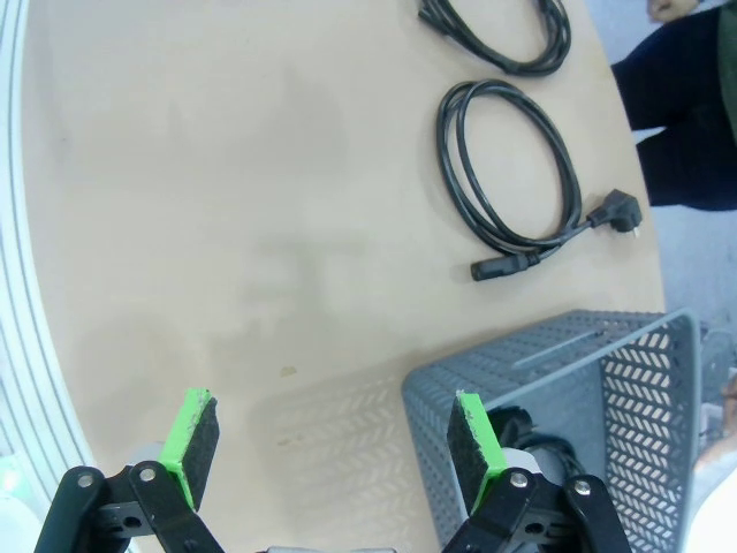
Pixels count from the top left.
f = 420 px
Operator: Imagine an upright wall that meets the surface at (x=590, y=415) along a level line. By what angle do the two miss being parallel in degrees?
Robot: 90
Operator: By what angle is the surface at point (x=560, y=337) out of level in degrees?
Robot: 88
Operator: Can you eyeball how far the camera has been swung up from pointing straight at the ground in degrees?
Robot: 12
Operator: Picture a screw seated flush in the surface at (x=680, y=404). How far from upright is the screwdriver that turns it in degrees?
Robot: 87
